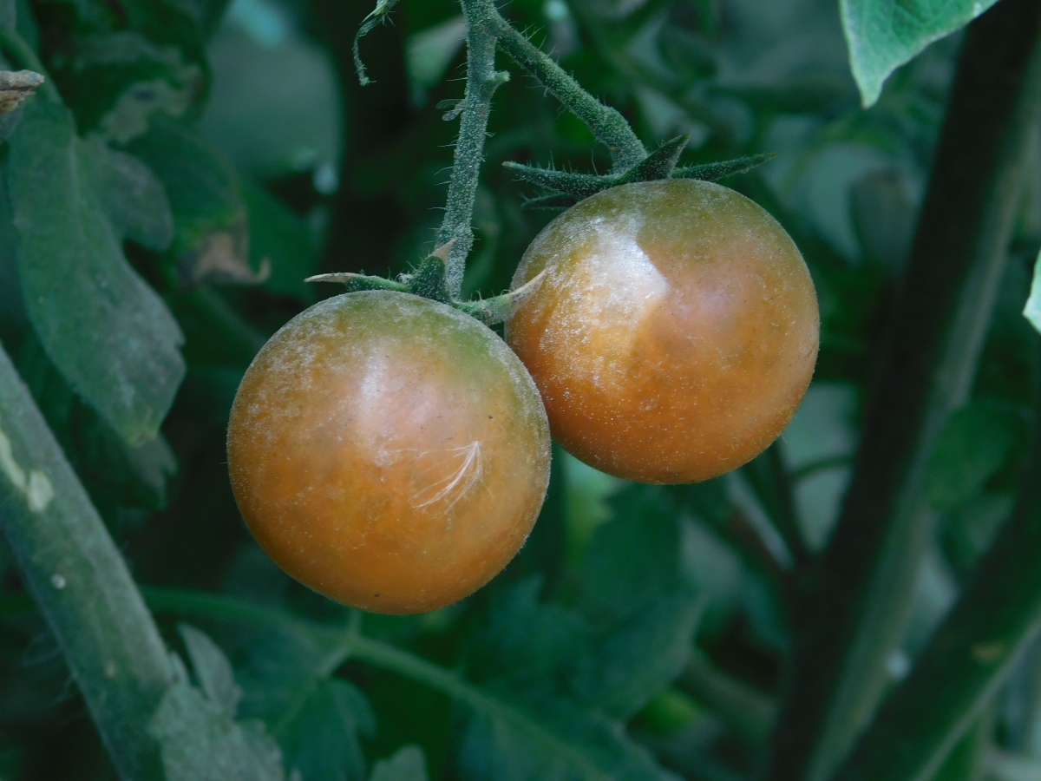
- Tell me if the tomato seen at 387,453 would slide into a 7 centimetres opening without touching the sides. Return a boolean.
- true
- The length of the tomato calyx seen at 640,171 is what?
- Around 2.5 centimetres, longest side.
